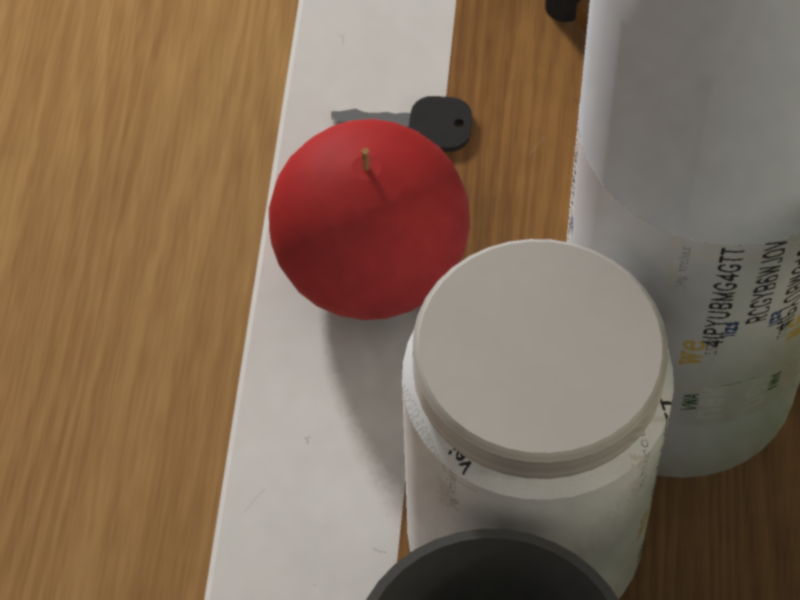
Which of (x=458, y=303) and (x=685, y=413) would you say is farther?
(x=685, y=413)

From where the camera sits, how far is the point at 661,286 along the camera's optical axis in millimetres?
625

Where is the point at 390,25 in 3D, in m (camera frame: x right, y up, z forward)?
(-0.004, 0.112, 0.837)

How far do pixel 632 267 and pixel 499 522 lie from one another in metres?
0.088

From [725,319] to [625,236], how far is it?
45 mm

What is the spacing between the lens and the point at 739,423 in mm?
700

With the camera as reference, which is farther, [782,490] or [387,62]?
[387,62]

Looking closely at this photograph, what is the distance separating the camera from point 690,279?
0.616 meters

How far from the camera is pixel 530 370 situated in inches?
23.53

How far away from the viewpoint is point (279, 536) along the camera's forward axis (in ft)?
2.367

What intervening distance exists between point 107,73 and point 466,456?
3.557 feet

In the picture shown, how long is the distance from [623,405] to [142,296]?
96.5 centimetres

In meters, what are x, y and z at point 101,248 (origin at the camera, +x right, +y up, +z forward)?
(-0.225, 0.039, 1.544)

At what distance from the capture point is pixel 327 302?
733mm

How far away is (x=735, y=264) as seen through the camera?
1.987 ft

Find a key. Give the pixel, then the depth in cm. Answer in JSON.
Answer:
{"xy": [426, 120], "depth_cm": 80.7}

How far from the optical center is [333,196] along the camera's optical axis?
0.715 metres

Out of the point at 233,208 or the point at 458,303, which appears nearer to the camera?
the point at 458,303
